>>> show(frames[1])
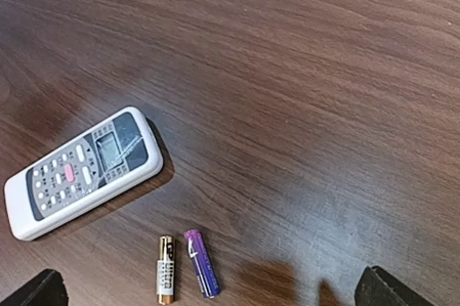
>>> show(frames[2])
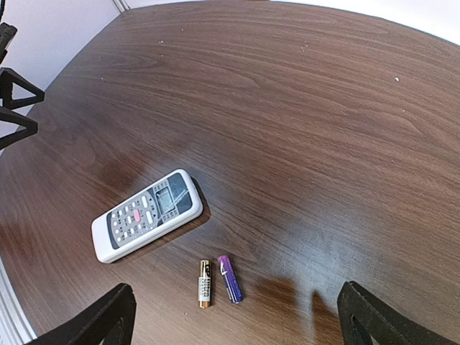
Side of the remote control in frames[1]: left.
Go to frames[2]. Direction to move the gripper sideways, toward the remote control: left.
